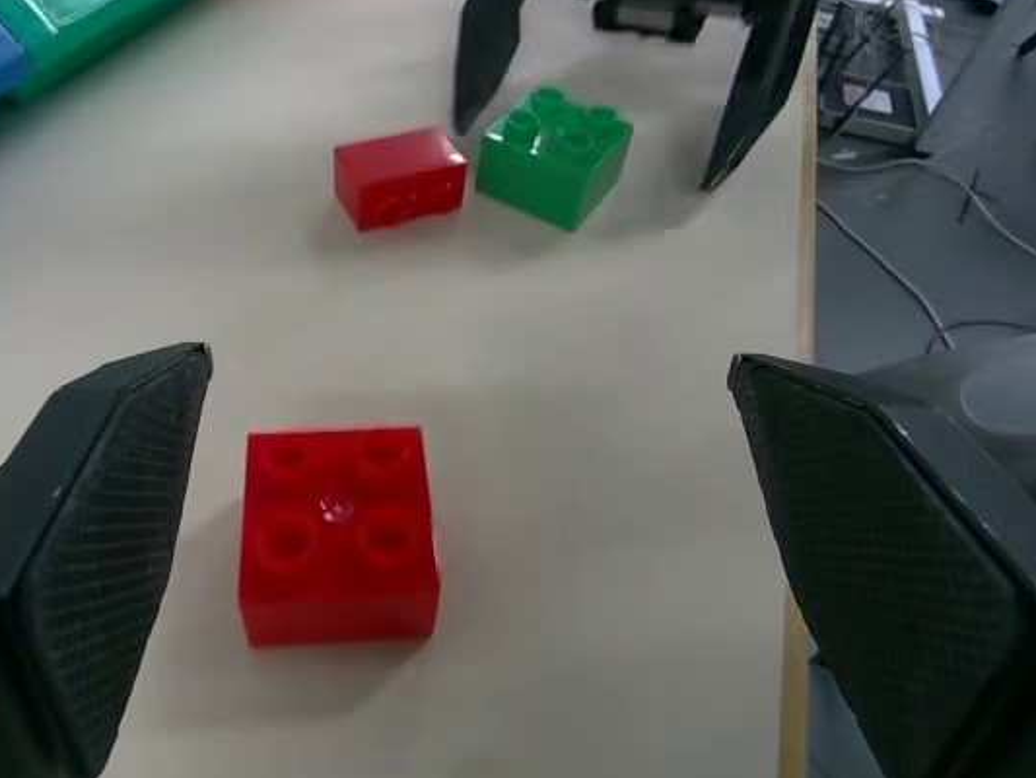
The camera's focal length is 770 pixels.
[request] Starting your eye at the green block at <552, 156> in the image and moving it to the red block at <335, 565>, does your gaze move left or right?
[reply] Left.
[request] If the red block at <335, 565> and the green block at <552, 156> were packed in a box in reverse order from how the photo shows them, which side would the green block at <552, 156> be on, left or right?
[reply] Left.
[request] Would `dist(the red block at <335, 565>) < dist(the green block at <552, 156>)` evaluate to true, with dist measured from the camera?
[reply] Yes.
[request] If the camera may only move in a straight line, which of the green block at <552, 156> or the red block at <335, 565> is the longer trip to bump?
[reply] The green block.
